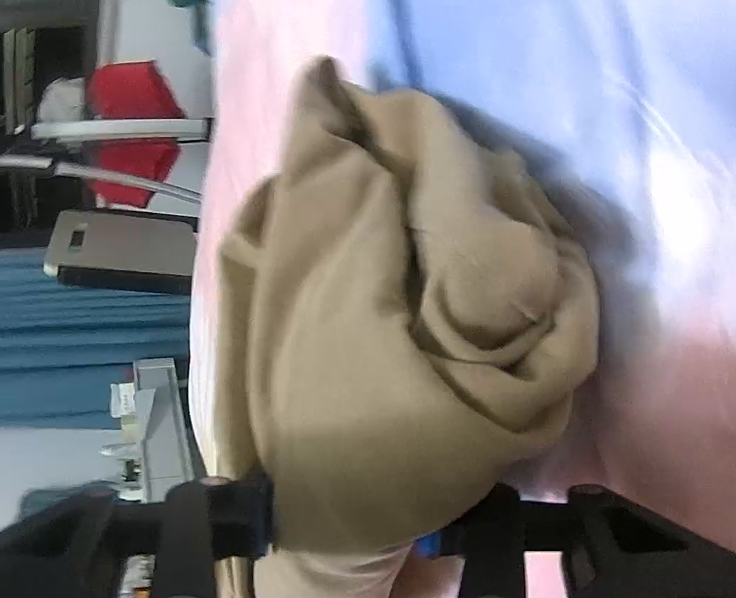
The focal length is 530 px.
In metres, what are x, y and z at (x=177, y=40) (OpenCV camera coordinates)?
(-0.567, -0.801, 1.414)

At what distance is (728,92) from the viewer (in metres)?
0.080

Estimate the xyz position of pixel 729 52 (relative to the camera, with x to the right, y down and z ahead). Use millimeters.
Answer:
(71, -50, 78)

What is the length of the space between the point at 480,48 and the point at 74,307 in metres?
1.876

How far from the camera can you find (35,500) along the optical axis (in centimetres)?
156.9

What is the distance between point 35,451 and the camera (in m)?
1.758

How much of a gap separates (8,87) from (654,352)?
7.071ft

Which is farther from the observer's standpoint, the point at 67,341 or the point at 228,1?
the point at 67,341

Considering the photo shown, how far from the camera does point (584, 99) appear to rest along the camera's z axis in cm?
11.6

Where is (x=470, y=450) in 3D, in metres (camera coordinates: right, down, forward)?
(0.018, 0.026, 0.088)

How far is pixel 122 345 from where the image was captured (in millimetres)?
1836

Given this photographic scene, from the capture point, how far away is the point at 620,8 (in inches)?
3.97

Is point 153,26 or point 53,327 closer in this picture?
point 153,26

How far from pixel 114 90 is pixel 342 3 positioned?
3.714ft

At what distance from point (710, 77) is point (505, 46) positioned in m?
0.071

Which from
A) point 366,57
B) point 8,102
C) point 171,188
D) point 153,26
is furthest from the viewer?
point 8,102

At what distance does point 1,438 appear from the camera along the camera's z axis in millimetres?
1758

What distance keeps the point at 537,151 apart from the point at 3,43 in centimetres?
199.5

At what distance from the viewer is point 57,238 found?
102.3 cm

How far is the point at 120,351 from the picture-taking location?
1847 mm

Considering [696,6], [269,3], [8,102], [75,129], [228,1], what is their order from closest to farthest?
[696,6]
[269,3]
[228,1]
[75,129]
[8,102]

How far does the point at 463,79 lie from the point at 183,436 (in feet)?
5.341

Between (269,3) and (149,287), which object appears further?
(149,287)
